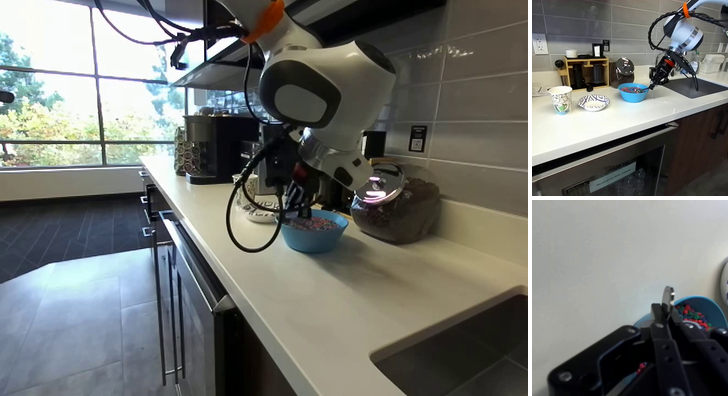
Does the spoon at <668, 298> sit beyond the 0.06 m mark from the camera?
yes
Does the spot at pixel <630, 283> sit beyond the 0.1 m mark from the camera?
yes
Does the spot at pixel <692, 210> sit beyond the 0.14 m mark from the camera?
yes
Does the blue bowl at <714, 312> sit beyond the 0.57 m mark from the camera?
no
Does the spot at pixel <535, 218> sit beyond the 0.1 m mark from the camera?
yes
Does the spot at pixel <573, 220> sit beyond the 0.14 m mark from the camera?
yes
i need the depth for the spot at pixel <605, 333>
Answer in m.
0.246
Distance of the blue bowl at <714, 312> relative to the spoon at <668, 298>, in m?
0.142
